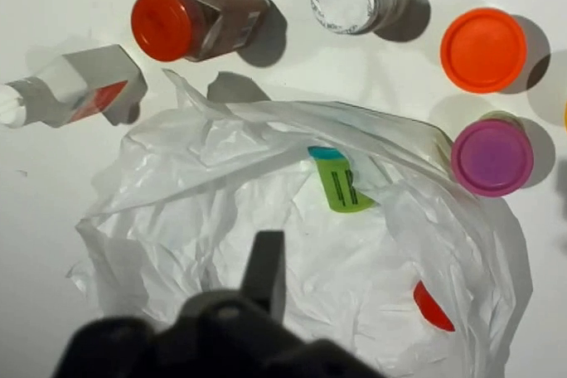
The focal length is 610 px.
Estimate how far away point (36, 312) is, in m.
0.671
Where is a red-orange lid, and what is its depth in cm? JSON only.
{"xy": [161, 21], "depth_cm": 37.0}
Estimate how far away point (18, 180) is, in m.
0.610
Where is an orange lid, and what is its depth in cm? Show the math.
Location: (485, 44)
Opposite edges: (440, 50), (525, 50)
Apparent size = 525 - 440 = 85 px
Physical size ≈ 5.1 cm
Distance = focal length * physical size / apparent size = 610 * 5.1 / 85 = 36.6 cm
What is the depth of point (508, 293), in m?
0.434
